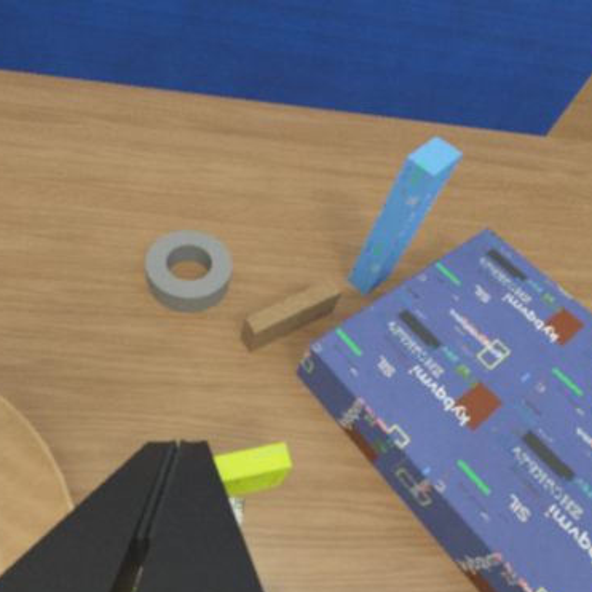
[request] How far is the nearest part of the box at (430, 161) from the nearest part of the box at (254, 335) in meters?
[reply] 0.028
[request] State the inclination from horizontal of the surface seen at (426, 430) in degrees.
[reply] 0
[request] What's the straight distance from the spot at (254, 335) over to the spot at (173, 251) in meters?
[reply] 0.090
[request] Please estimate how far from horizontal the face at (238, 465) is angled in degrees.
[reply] 0
